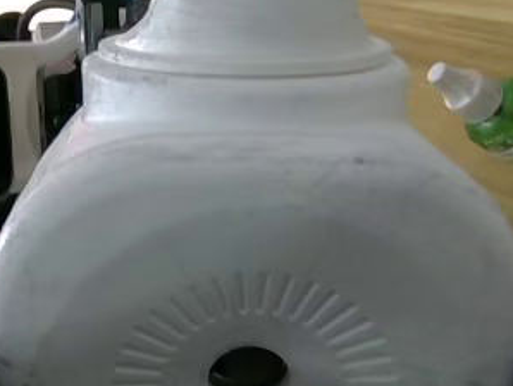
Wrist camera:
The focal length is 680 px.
Along its longest axis, the cap measures 42mm.
The estimated width of the cap is 26mm.
Looking through the camera, the cap is about 394mm away.
